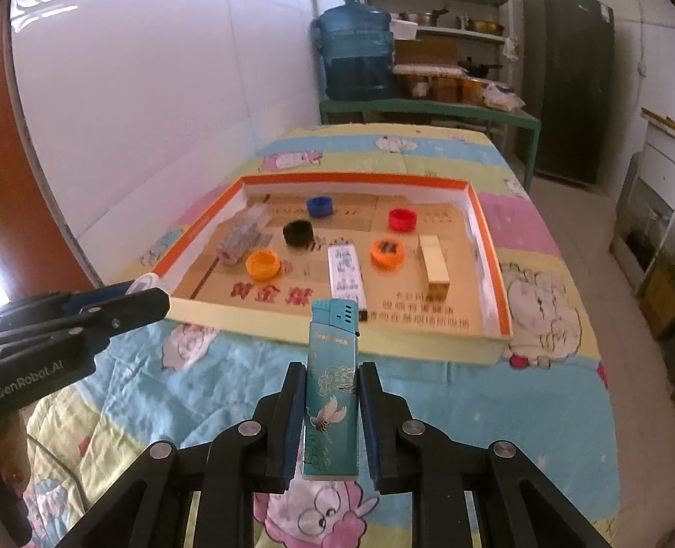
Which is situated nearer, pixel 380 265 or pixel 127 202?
pixel 380 265

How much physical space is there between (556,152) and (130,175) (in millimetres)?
2236

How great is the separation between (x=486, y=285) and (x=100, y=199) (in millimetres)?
417

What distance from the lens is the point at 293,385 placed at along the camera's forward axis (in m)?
0.10

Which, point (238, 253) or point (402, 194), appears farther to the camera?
point (402, 194)

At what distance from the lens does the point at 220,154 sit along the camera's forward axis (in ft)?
1.58

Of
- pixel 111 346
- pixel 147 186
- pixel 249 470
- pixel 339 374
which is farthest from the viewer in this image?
pixel 147 186

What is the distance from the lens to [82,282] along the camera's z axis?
24.7 centimetres

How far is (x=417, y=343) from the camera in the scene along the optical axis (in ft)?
0.59

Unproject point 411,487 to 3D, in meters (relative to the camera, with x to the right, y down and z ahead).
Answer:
(0.020, 0.057, 0.063)

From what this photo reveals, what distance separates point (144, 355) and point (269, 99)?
646 mm

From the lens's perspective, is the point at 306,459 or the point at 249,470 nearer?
the point at 249,470

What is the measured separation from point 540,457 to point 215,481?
18.1 cm

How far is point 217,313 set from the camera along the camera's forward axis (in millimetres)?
207

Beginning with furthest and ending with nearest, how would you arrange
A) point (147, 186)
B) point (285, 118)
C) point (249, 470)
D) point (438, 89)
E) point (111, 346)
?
point (438, 89), point (285, 118), point (147, 186), point (111, 346), point (249, 470)

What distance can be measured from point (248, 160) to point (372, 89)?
0.63m

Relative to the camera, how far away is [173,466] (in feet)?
0.19

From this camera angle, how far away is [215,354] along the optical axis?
206 millimetres

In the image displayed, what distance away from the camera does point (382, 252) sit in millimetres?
255

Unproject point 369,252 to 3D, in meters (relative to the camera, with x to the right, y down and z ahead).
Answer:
(0.030, -0.020, 0.276)

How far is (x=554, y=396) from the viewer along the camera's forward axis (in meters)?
0.15

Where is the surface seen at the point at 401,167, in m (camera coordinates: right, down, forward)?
(0.101, -0.169, 0.440)

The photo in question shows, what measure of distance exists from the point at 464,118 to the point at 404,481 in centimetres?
202.5
